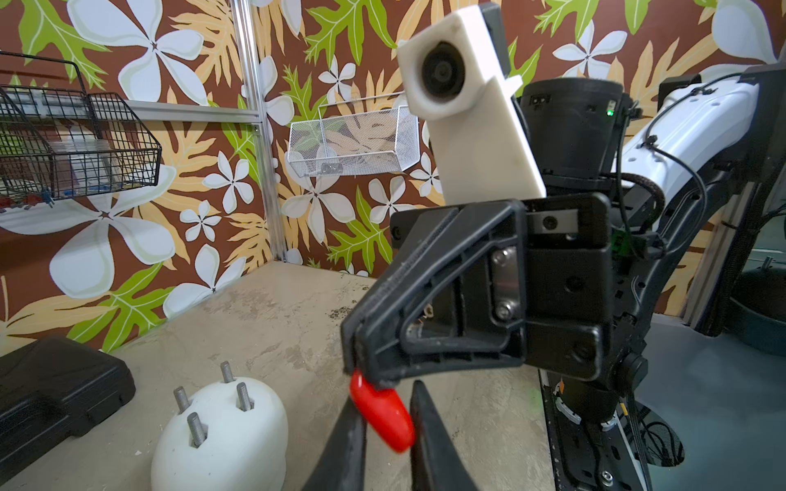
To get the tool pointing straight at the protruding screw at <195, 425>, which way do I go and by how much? Needs 0.17 metres to the left and 0.15 metres down to point at the protruding screw at <195, 425>.
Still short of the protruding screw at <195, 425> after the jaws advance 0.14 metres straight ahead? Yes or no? No.
